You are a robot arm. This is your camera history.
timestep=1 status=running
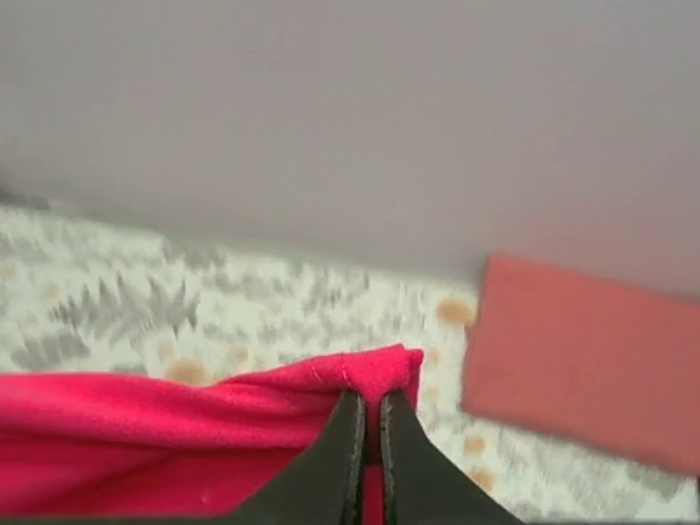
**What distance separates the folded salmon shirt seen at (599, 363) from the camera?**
Somewhere near 68.0 centimeters.

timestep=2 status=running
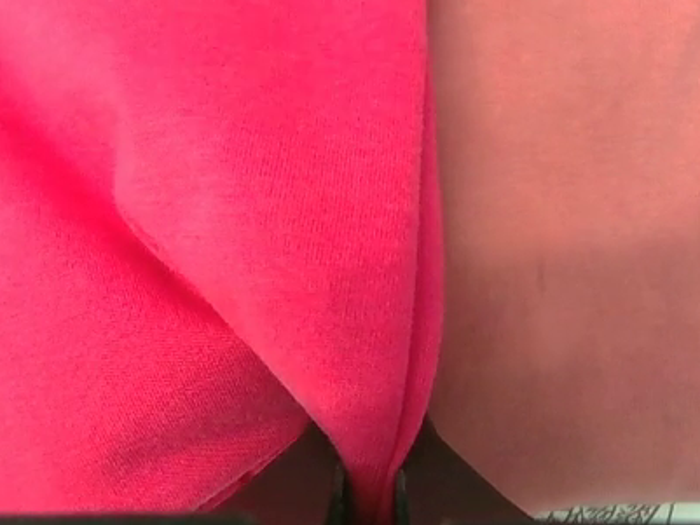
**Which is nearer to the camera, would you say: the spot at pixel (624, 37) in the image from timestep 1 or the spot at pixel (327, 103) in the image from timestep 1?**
The nearer one is the spot at pixel (624, 37) in the image from timestep 1.

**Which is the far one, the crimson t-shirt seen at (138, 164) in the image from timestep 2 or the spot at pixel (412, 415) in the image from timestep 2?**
The crimson t-shirt seen at (138, 164) in the image from timestep 2, by depth.

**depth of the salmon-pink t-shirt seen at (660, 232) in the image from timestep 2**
Looks like 14.4 centimeters.

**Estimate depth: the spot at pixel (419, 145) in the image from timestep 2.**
Maybe 13.6 centimeters.

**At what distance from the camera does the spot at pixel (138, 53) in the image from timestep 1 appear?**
69.5 centimeters.

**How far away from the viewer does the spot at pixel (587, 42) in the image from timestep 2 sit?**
Maybe 15.1 centimeters.

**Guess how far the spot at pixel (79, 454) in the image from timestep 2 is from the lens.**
The camera is 13.4 centimeters from the spot at pixel (79, 454) in the image from timestep 2.

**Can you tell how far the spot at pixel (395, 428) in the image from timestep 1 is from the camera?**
Roughly 11.2 centimeters from the viewpoint.

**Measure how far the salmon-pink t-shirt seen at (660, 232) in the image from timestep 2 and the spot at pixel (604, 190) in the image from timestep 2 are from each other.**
Close to 1.5 centimeters.

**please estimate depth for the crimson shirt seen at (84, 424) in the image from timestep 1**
Close to 18.4 centimeters.

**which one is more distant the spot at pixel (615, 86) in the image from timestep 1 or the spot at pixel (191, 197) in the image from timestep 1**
I'd go with the spot at pixel (191, 197) in the image from timestep 1.

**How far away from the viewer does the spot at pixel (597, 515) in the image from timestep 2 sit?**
About 14.1 centimeters from the camera.

